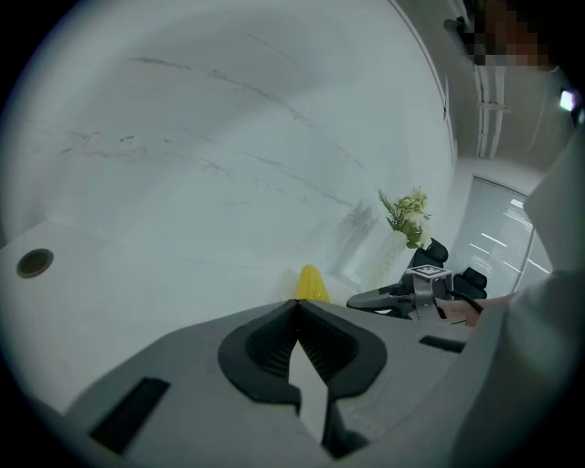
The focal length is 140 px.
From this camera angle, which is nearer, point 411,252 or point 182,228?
point 182,228

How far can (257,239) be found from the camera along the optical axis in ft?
0.908

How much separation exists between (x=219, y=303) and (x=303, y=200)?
311mm

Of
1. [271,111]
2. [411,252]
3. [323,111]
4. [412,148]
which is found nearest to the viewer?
[271,111]

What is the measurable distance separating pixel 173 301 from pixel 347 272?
0.546 metres

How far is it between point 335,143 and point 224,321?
35.2 centimetres

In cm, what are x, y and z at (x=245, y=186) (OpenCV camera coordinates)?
(-8.6, -8.3, 22.7)

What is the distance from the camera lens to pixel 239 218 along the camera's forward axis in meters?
0.245

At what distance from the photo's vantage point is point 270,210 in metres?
0.267

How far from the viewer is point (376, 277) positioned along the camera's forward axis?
0.350 m

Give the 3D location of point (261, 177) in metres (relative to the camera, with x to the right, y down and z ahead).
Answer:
(-0.059, -0.101, 0.235)

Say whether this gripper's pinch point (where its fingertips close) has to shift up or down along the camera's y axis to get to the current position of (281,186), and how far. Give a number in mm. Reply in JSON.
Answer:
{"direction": "up", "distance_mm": 146}

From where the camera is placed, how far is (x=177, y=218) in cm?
19.1

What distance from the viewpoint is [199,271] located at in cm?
23.8

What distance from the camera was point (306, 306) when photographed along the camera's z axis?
3.72 inches

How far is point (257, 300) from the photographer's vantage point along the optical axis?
0.331 meters

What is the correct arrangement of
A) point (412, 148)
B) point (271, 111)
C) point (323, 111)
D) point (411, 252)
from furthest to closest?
point (411, 252), point (412, 148), point (323, 111), point (271, 111)

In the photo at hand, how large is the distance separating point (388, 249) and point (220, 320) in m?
0.408

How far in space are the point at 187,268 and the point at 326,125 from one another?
0.406 metres

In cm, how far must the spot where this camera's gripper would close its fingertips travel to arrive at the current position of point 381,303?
17.3

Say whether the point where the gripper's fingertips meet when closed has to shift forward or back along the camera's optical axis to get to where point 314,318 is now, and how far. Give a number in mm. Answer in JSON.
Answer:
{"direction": "back", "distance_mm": 27}

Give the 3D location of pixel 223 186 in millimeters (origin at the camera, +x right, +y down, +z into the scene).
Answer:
(-120, -80, 210)

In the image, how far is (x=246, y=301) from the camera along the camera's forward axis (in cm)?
31.5

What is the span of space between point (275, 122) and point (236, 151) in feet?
0.286

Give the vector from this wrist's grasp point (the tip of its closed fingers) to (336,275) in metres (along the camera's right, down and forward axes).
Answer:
(0.132, 0.088, 0.329)

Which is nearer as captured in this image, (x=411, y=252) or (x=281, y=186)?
(x=281, y=186)

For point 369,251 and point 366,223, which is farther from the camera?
point 369,251
